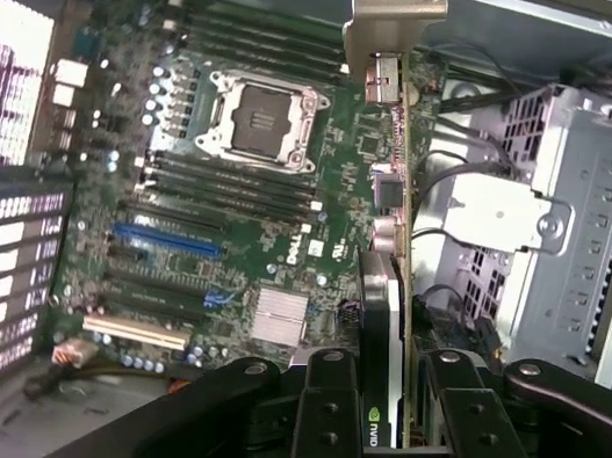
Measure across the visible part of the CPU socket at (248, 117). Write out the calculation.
Real size ≈ 8.4 cm
Edge pixels: (213, 110), (310, 132)
Size in pixels = √((310 - 213)² + (132 - 110)²) = 99 px
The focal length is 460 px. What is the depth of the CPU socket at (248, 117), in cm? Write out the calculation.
Distance from the camera = focal length · real size / size in pixels = 460 · 8.4 / 99 = 39.0 cm
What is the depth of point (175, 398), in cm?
8.7
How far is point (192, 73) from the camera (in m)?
0.383
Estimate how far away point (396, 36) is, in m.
0.132
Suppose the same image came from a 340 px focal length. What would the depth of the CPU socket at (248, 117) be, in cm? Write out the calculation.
Distance from the camera = focal length · real size / size in pixels = 340 · 8.4 / 99 = 28.8 cm
